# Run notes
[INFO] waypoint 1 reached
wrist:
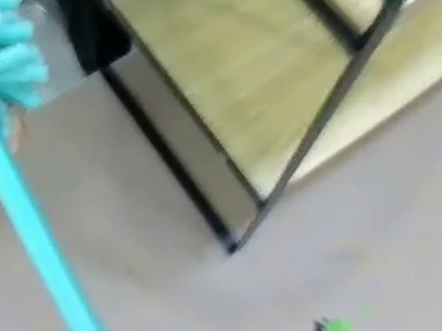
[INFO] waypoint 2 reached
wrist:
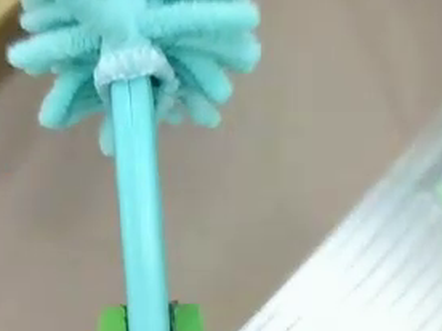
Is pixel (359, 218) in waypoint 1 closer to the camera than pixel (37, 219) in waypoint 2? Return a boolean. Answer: true
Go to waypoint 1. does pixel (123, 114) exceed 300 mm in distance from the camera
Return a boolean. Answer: true
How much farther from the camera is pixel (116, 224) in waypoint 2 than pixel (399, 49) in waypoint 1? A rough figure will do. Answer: 291 mm
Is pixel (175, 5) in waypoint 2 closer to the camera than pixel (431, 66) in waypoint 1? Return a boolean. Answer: true
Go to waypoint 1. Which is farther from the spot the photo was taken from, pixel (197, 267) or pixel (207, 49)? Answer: pixel (197, 267)
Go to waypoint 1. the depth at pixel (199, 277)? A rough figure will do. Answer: ~467 mm
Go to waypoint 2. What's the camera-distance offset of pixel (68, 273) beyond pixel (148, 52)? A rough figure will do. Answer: ~516 mm
